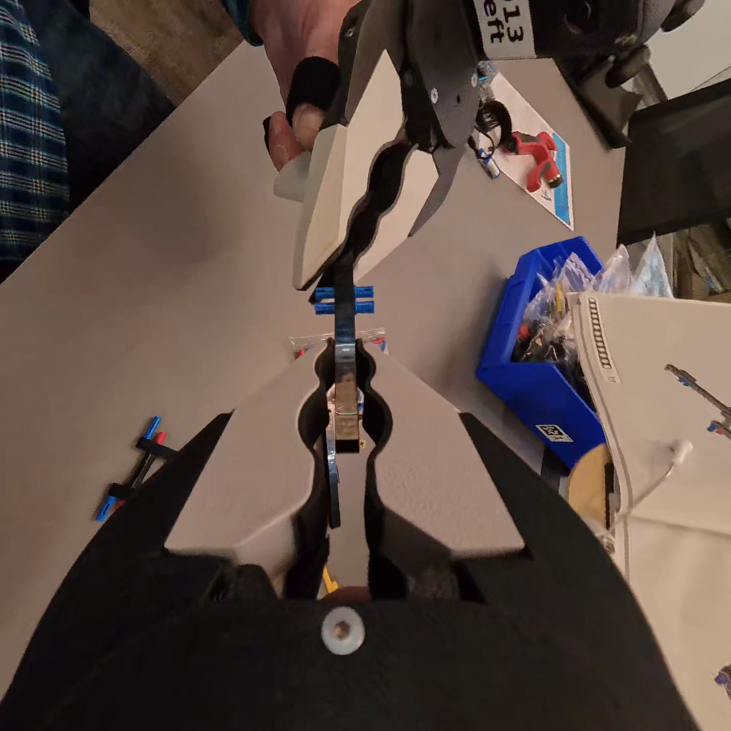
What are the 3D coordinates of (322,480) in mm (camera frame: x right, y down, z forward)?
(-10, 24, 76)

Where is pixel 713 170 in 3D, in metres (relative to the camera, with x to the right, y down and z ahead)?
(0.829, -0.468, 0.944)

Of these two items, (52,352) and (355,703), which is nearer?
(355,703)

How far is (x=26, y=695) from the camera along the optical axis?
43mm

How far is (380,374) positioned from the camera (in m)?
0.110

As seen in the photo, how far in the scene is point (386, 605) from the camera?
0.051m

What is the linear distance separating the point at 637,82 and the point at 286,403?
5.123 m

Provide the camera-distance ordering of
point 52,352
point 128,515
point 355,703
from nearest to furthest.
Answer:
1. point 355,703
2. point 128,515
3. point 52,352

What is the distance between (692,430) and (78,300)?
43.6 cm

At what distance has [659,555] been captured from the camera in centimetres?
22.7

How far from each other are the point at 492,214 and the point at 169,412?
20.81 inches

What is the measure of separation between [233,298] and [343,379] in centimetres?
21.3

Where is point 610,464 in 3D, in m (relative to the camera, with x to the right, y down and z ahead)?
(0.168, 0.068, 0.261)

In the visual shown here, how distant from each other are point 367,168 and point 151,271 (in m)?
0.198

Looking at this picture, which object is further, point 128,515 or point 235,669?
point 128,515

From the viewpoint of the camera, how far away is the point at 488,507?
2.81 inches

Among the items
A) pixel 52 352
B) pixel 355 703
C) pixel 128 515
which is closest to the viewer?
pixel 355 703

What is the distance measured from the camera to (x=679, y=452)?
0.245 m

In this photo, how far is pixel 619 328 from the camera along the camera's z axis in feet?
1.209

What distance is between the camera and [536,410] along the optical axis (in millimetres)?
464

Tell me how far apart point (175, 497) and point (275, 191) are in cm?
16.3

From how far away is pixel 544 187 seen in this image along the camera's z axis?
0.714 m
